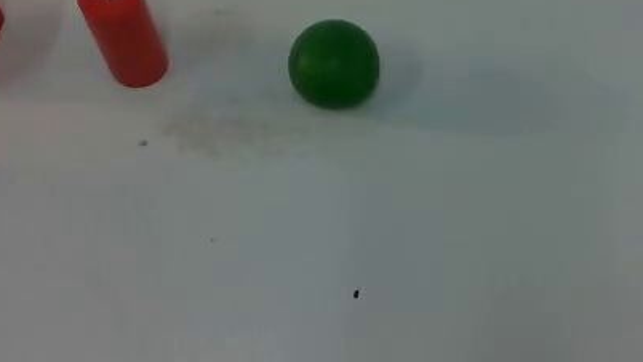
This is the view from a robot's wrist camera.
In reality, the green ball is 4.3 cm wide.
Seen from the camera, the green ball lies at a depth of 45.7 cm.
